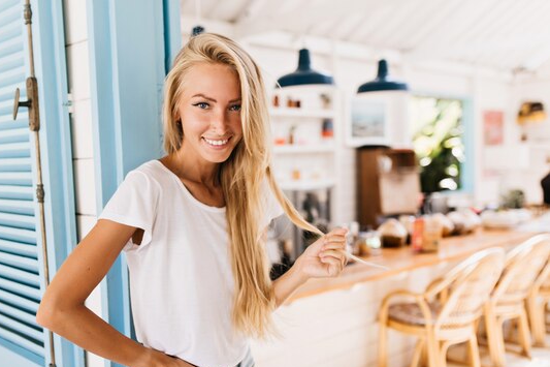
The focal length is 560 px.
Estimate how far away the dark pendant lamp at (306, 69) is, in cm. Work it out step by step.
Edge pixels: (276, 84), (334, 81)
Physical size ≈ 38.7 cm
Apparent size = sqrt((334 - 276)^2 + (84 - 81)^2) = 58 px
Distance = focal length * physical size / apparent size = 560 * 38.7 / 58 = 373.7 cm
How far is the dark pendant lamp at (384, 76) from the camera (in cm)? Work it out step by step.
Edge pixels: (356, 90), (408, 88)
Physical size ≈ 39.0 cm
Apparent size = sqrt((408 - 356)^2 + (90 - 88)^2) = 52 px
Distance = focal length * physical size / apparent size = 560 * 39.0 / 52 = 420.0 cm
